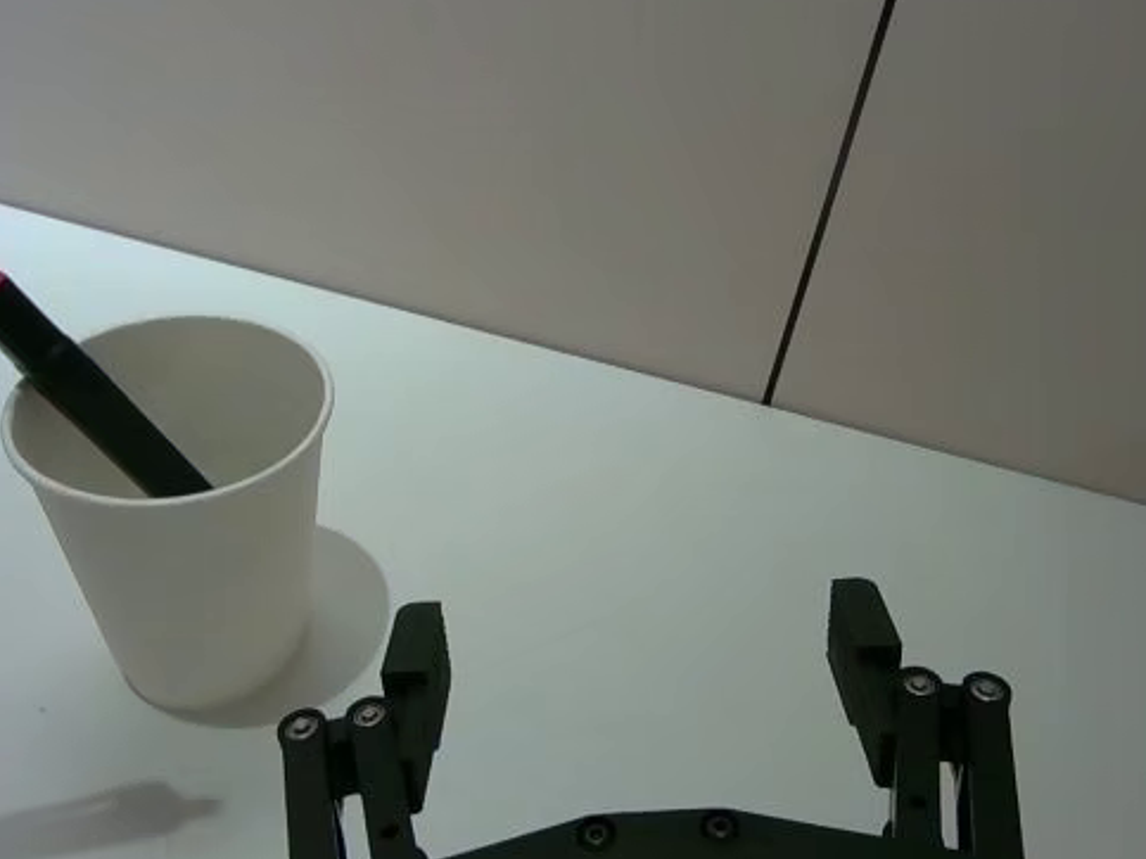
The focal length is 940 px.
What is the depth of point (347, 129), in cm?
47.4
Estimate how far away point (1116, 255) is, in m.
0.412
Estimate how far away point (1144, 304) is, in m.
0.421
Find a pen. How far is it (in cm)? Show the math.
Position in the image: (88, 397)
Opposite edges: (55, 409), (99, 365)
Apparent span = sqrt((99 - 55)^2 + (409 - 365)^2) = 62 px
Physical span ≈ 1.7 cm
Depth = focal length * physical span / apparent span = 940 * 1.7 / 62 = 25.8 cm
